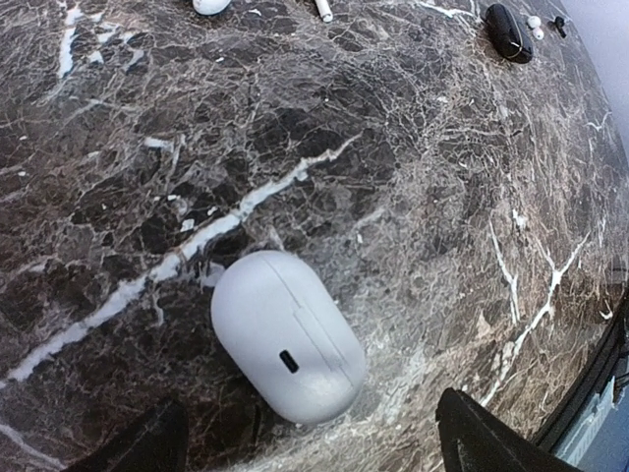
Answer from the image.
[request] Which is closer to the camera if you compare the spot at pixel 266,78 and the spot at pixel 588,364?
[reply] spot at pixel 266,78
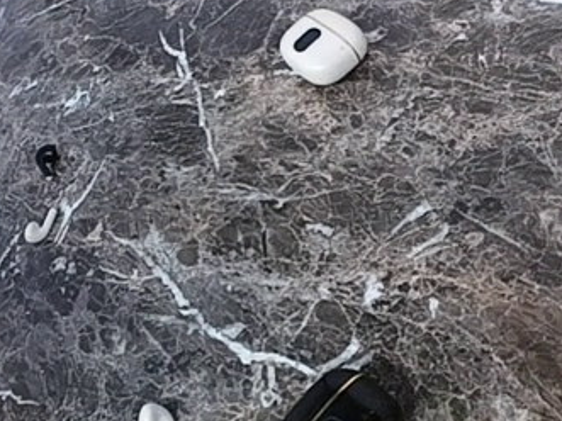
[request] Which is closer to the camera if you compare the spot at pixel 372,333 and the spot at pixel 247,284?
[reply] spot at pixel 372,333
